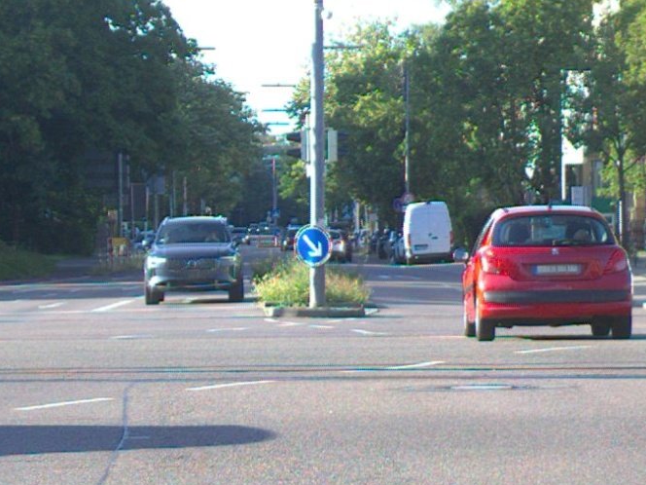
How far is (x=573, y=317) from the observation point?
116 ft

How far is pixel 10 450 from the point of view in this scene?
62.2 feet

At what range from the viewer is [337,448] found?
18750mm

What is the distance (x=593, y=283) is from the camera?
3477 cm

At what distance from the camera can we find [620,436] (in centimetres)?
1914
